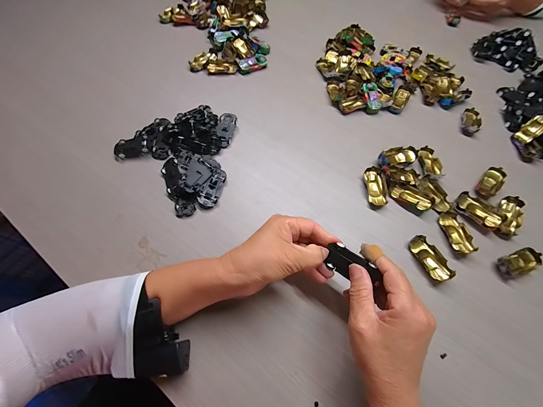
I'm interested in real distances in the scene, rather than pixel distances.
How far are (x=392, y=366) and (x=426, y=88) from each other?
1.717 feet

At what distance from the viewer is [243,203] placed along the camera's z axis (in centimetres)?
36.7

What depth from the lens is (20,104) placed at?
0.584 m

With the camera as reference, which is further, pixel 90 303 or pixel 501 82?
pixel 501 82

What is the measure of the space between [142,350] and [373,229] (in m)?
0.325

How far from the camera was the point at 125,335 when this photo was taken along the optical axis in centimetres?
22.7

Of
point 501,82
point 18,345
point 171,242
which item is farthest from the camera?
point 501,82

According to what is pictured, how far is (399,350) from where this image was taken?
0.200 m

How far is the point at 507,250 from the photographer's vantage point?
343 millimetres

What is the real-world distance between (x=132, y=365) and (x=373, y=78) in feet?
1.981

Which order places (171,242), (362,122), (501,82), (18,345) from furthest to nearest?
1. (501,82)
2. (362,122)
3. (171,242)
4. (18,345)

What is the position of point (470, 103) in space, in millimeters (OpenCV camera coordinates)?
(403, -204, 486)

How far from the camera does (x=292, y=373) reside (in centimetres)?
27.2

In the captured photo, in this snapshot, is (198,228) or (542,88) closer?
(198,228)

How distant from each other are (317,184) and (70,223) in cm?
89.7

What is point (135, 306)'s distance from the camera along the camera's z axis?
0.761 ft

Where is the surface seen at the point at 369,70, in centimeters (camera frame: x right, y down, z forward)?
(20.1, -27.4, 49.3)

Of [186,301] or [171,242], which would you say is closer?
[186,301]

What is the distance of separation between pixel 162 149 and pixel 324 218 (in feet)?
0.944

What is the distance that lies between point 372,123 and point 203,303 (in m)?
0.422

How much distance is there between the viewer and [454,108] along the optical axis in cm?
47.4

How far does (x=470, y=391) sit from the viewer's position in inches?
10.72

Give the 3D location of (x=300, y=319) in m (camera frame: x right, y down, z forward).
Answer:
(0.036, 0.144, 0.297)
